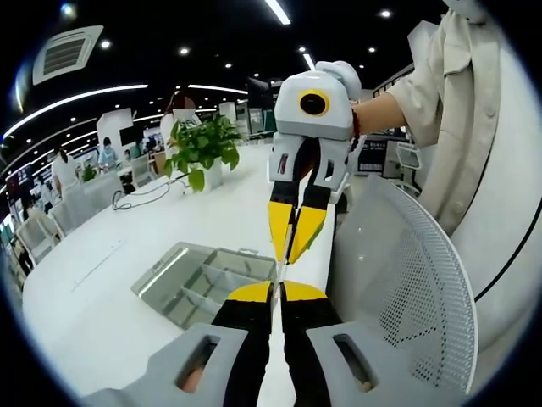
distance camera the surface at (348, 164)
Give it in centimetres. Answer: Around 16.3 cm.
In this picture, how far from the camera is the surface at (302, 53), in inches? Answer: Around 139.8 in.
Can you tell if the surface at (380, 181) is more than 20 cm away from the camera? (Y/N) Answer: Y.
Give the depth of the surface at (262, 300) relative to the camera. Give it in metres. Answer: Around 0.084 m.
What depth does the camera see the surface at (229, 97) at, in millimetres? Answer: Around 5237 mm.
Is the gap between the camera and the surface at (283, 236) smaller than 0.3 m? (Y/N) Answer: Y.
